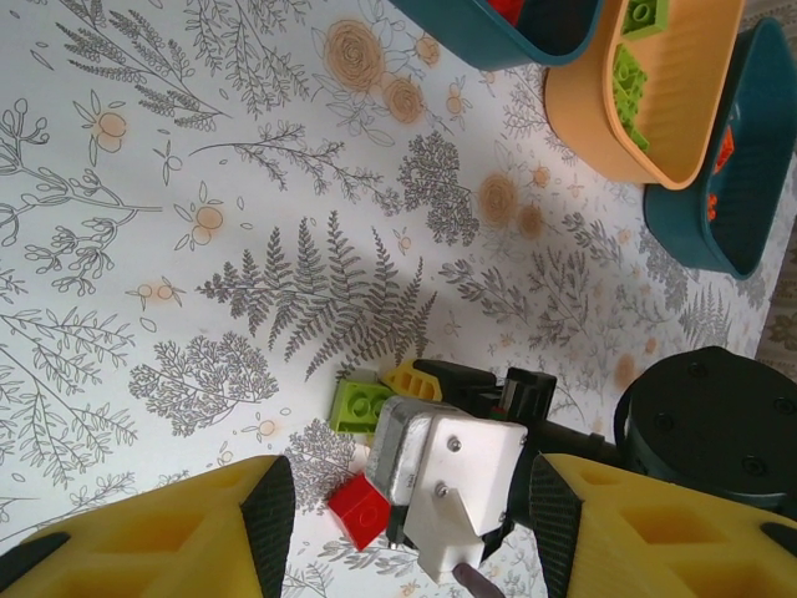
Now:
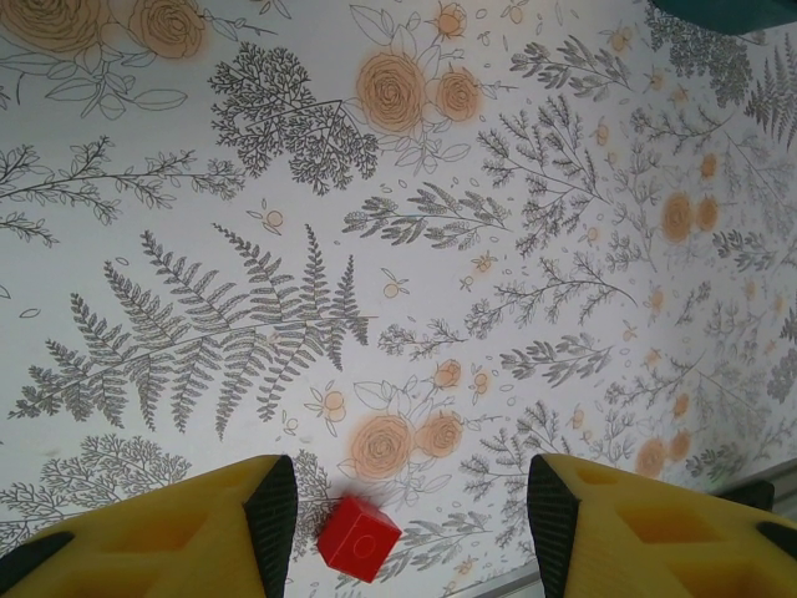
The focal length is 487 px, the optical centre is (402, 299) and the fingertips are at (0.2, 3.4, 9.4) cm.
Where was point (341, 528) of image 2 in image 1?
[350, 500]
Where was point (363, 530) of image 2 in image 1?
[369, 503]
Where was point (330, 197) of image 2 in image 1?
[440, 246]
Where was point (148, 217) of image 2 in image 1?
[341, 202]
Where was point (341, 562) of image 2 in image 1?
[346, 525]
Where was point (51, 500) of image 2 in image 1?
[183, 367]
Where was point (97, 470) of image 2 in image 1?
[222, 360]
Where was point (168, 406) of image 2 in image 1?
[287, 337]
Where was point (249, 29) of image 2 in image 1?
[441, 125]
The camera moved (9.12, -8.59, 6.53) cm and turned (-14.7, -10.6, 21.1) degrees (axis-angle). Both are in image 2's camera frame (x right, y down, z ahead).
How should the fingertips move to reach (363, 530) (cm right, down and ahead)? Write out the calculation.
Same point in image 1: (369, 503)
Lens distortion: small
Without the rotation = (369, 503) rotated by (14.7, 10.6, -21.1) degrees = (507, 354)
Disparity in y = 354 - 530 = -176 px
Pixels from centre = 354 - 299 = 55 px
Depth = (focal length * move down - pixels from centre * move ahead) / disparity = (487 * (-8.59) - 55 * 6.53) / (-176) = (-4183.33 - 359.15) / (-176) = -4542.48 / (-176) = 25.8 cm
Right of the camera = (x - centre x) * depth / focal length = (363 - 402) * 25.8 / 487 = -2.1 cm
Down from the camera = (y - centre y) * depth / focal length = (530 - 299) * 25.8 / 487 = 12.2 cm
Offset = (right, down, depth) - fingertips = (-2.1, 12.2, 25.8) - (0.2, 3.4, 9.4) = (-2.3, 8.8, 16.4) cm
Between the fingers? no
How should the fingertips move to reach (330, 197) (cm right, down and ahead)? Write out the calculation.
Same point in image 1: (440, 246)
Lens distortion: small
Without the rotation = (440, 246) rotated by (14.7, 10.6, -21.1) degrees = (489, 83)
Disparity in x = 489 - 330 = 159 px
Pixels from centre = 489 - 402 = 87 px
Depth = (focal length * move right - pixels from centre * move ahead) / disparity = (487 * 9.12 - 87 * 6.53) / 159 = (4441.44 - 568.11) / 159 = 3873.33 / 159 = 24.4 cm
Right of the camera = (x - centre x) * depth / focal length = (330 - 402) * 24.4 / 487 = -3.6 cm
Down from the camera = (y - centre y) * depth / focal length = (197 - 299) * 24.4 / 487 = -5.1 cm
Offset = (right, down, depth) - fingertips = (-3.6, -5.1, 24.4) - (0.2, 3.4, 9.4) = (-3.8, -8.5, 15.0) cm
Between the fingers? no
